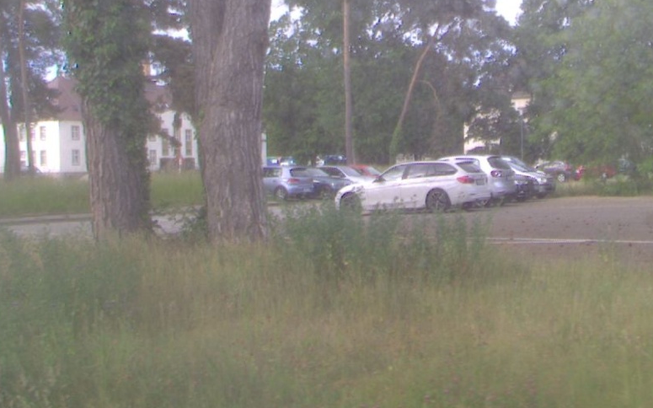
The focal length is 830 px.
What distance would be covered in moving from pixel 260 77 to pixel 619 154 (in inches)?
839

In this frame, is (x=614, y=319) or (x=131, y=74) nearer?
(x=614, y=319)

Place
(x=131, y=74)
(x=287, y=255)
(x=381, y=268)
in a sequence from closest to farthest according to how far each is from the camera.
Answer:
1. (x=381, y=268)
2. (x=287, y=255)
3. (x=131, y=74)

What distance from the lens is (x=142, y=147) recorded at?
10.0 m

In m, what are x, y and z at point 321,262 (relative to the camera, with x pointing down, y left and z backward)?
(0.50, 0.04, -7.42)

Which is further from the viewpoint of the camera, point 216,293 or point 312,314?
point 216,293

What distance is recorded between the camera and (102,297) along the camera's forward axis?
6100 mm

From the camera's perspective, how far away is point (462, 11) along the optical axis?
49.9 feet

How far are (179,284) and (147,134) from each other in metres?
3.44

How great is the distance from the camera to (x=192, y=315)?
659 cm

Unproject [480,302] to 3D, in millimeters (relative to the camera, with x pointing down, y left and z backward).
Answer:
(754, -1229, -6534)

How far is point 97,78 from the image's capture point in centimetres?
987

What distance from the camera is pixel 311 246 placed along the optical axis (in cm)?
745

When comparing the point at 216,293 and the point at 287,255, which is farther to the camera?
the point at 287,255

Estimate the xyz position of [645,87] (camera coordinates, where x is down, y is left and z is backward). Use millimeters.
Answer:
(-3441, -9822, -24639)

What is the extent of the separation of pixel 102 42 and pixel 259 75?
1856 mm

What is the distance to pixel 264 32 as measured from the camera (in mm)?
10246

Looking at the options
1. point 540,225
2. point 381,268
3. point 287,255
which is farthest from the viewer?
point 540,225

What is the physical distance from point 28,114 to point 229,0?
56.9 meters

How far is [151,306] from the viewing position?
6.95 metres

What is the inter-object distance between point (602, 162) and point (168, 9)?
76.1 feet

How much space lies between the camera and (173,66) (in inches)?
1494

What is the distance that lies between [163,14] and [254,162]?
3193 cm
